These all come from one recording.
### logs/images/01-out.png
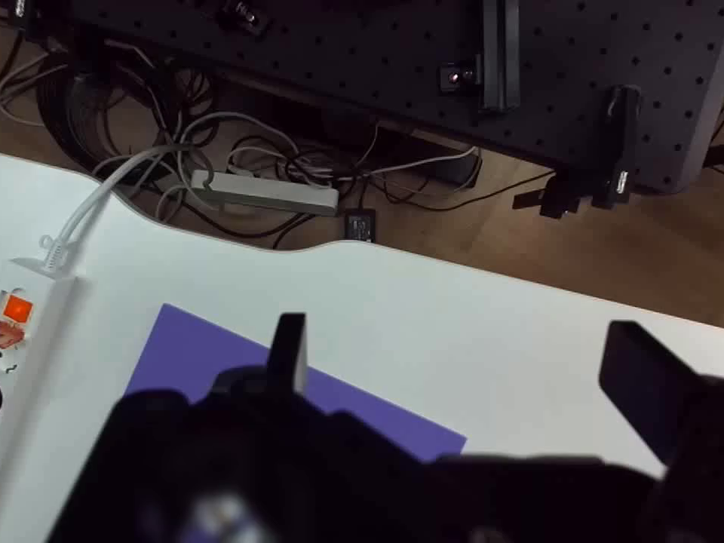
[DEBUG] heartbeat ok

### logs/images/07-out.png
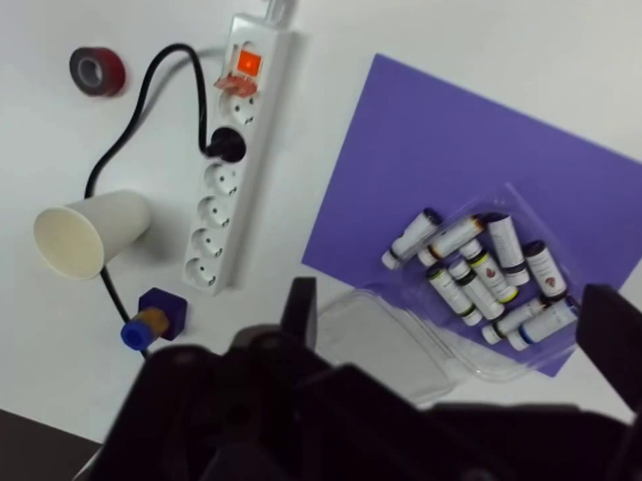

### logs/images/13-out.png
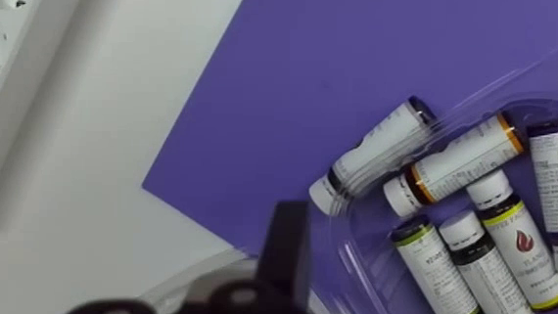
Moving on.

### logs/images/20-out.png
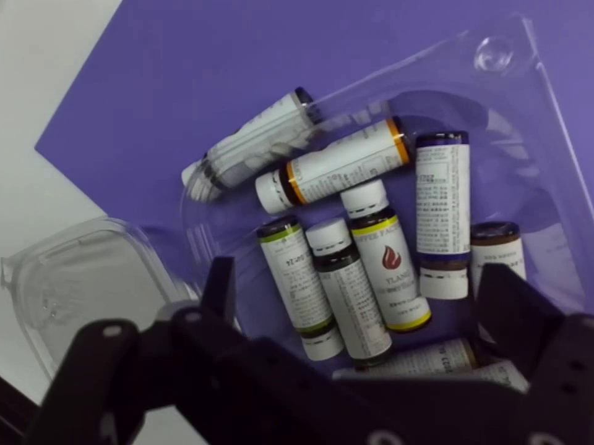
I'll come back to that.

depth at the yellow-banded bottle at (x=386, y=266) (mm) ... 226
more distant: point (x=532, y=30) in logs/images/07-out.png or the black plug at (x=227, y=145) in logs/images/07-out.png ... black plug at (x=227, y=145) in logs/images/07-out.png
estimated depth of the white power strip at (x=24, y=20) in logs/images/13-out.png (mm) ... 398
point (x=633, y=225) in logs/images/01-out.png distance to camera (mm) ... 1413
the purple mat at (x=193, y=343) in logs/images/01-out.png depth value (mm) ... 533
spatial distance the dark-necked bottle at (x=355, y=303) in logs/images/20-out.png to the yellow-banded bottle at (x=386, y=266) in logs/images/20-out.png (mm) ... 25
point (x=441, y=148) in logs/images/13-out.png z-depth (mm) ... 379
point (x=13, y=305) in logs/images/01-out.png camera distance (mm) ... 490
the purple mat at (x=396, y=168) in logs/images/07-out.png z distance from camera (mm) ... 516
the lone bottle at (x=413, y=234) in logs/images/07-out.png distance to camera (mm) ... 512
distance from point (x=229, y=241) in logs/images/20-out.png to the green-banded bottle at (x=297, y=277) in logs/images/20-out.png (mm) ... 50
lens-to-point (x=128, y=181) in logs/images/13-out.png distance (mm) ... 441
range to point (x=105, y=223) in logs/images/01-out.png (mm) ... 521
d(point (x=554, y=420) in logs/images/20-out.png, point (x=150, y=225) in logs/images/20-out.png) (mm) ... 236
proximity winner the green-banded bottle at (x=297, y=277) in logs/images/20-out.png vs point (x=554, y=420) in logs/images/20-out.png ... point (x=554, y=420) in logs/images/20-out.png
